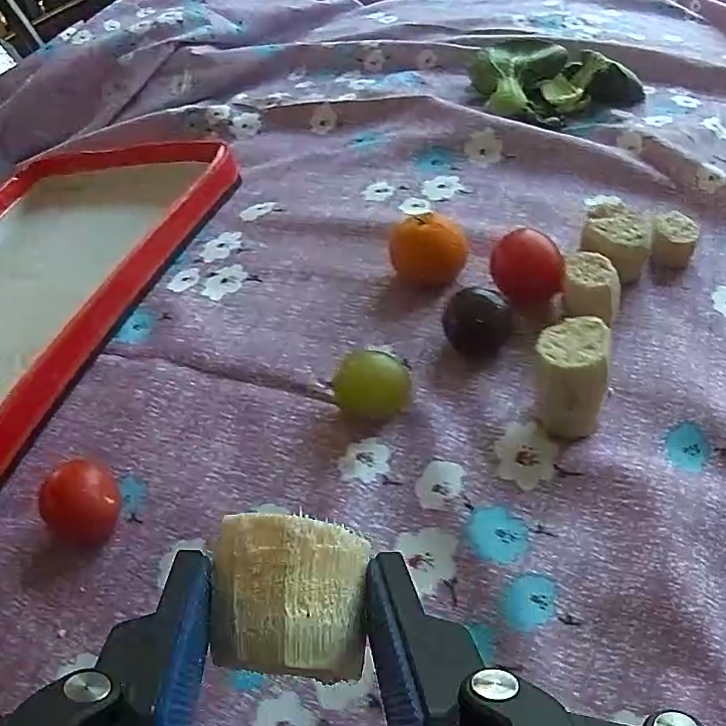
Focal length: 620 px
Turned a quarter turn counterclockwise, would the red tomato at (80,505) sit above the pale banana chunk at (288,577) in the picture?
No.
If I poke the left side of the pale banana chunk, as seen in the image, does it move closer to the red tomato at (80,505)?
No.
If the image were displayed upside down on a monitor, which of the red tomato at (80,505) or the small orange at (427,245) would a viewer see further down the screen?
The small orange.
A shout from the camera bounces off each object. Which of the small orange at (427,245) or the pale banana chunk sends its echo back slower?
The small orange.
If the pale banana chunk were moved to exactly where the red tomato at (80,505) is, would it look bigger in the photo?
No.
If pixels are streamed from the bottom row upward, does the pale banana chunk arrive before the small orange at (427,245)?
Yes.
